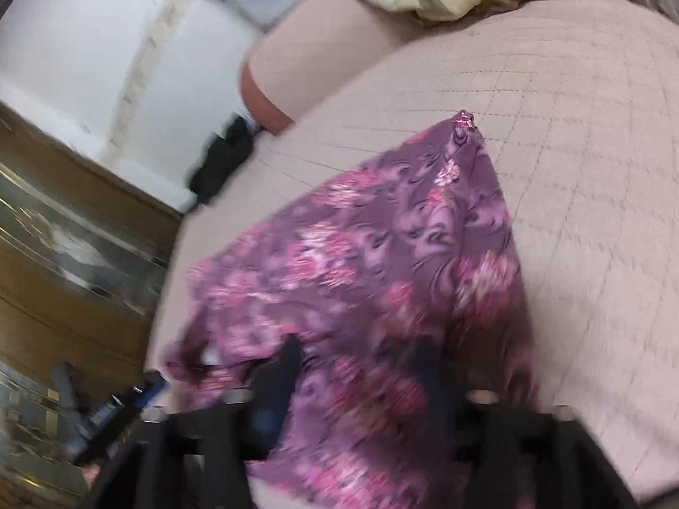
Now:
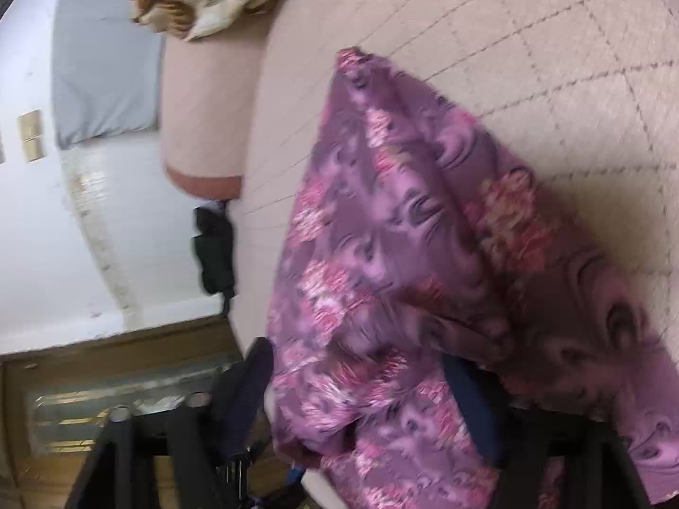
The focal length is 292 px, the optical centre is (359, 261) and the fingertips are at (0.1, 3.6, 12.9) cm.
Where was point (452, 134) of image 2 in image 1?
[488, 215]
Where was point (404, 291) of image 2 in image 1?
[382, 283]
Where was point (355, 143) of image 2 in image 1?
[423, 172]
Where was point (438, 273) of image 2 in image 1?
[416, 284]
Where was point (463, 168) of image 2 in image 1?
[481, 237]
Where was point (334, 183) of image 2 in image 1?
[385, 184]
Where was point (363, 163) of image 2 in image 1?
[418, 187]
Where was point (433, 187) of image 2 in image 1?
[456, 233]
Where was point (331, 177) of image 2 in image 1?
[386, 179]
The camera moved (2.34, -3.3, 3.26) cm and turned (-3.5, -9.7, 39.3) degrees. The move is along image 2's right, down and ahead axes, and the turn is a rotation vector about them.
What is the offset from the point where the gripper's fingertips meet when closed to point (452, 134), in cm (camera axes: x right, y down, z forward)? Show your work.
In image 1: (488, 215)
Lens distortion: noticeable, but triangulation still works here
With the camera's turn undone = (488, 215) rotated by (3.5, 9.7, -39.3) degrees = (479, 97)
Parallax in y = 97 − 134 = -37 px
Pixels from centre = 97 − 261 = -164 px
Depth = (focal length × move down − pixels from centre × move ahead) ÷ parallax = (292 × (-3.3) − (-164) × 3.26) ÷ (-37) = (-963.6 − (-534.64)) ÷ (-37) = -428.96 ÷ (-37) = 11.6 cm
Right of the camera ≈ 4.1 cm
Down from the camera ≈ -5.6 cm
From the fingertips = (right, down, depth) − fingertips = (4.1, -5.6, 11.6) − (0.1, 3.6, 12.9) = (4.0, -9.2, -1.3) cm
Is that point where the fingertips would close? no
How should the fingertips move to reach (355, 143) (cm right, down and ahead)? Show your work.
In image 1: (423, 172)
Lens distortion: small
With the camera's turn undone = (423, 172) rotated by (3.5, 9.7, -39.3) degrees = (393, 112)
Parallax in x = 393 − 355 = 38 px
Pixels from centre = 393 − 359 = 34 px
Depth = (focal length × move right − pixels from centre × move ahead) ÷ parallax = (292 × 2.34 − 34 × 3.26) ÷ 38 = (683.28 − 110.84) ÷ 38 = 572.44 ÷ 38 = 15.1 cm
Right of the camera ≈ -0.2 cm
Down from the camera ≈ -6.5 cm
From the fingertips = (right, down, depth) − fingertips = (-0.2, -6.5, 15.1) − (0.1, 3.6, 12.9) = (-0.3, -10.1, 2.2) cm
Is that point where the fingertips would close? no
